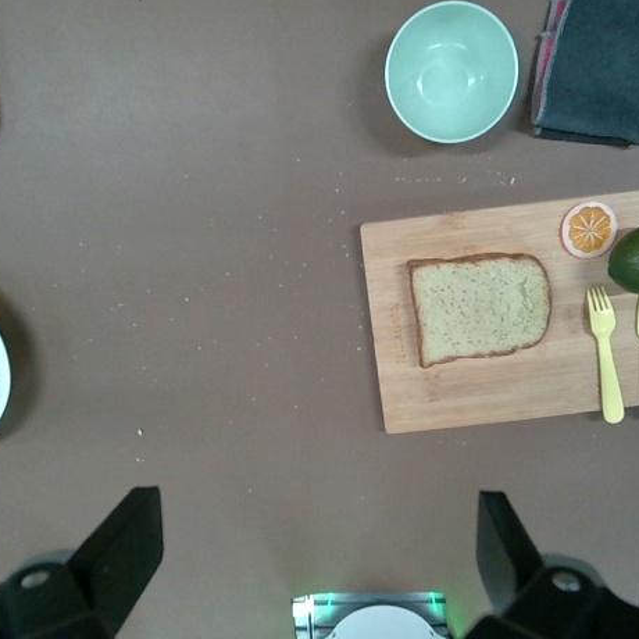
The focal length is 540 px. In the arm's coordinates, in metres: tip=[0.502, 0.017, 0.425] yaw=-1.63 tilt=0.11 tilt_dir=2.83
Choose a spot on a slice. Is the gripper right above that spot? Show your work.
Slice: pixel (478, 304)
Spot straight below the gripper: (356, 277)
Error right in the picture: about 0.127 m
Error up in the picture: about -0.025 m
Picture right, in the arm's axes = (cos(yaw), sin(yaw)) = (cos(-1.63), sin(-1.63)) = (-0.059, -0.998)
Picture up, in the arm's axes = (-sin(yaw), cos(yaw)) = (0.998, -0.059)
Move = error right * picture right + error up * picture up = 0.127 * (-0.059, -0.998) + (-0.025) * (0.998, -0.059) = (-0.032, -0.125) m
New position = tip + move = (0.502, 0.017) + (-0.032, -0.125) = (0.470, -0.108) m
Length of the move = sqrt((-0.032)^2 + (-0.125)^2) = 0.129 m
Lined up (within 0.02 m)? 0.129 >= 0.02, so no
